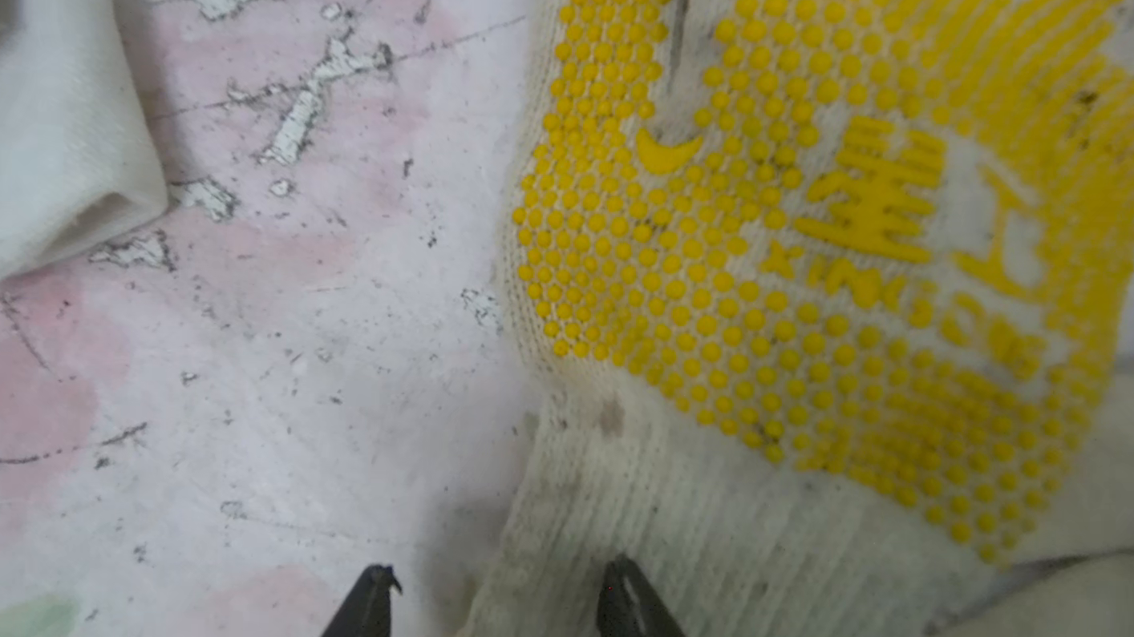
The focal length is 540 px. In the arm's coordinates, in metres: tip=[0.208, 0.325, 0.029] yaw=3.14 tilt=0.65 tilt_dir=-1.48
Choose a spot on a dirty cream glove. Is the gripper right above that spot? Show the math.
Dirty cream glove: at (860, 128)
Spot straight below the gripper: (497, 587)
Error right in the image ~ 0.060 m
Error up in the image ~ 0.072 m
Image right, in the arm's axes = (cos(yaw), sin(yaw)) = (cos(3.14), sin(3.14)) = (-1.000, 0.002)
Image up, in the arm's axes = (-sin(yaw), cos(yaw)) = (-0.002, -1.000)
Move = error right * image right + error up * image up = 0.060 * (-1.000, 0.002) + 0.072 * (-0.002, -1.000) = (-0.060, -0.072) m
Goal = tip + move = (0.208, 0.325) + (-0.060, -0.072) = (0.148, 0.253) m
Distance to move = sqrt((-0.060)**2 + (-0.072)**2) = 0.094 m
Lined up (within 0.02 m)? 0.094 >= 0.02, so no
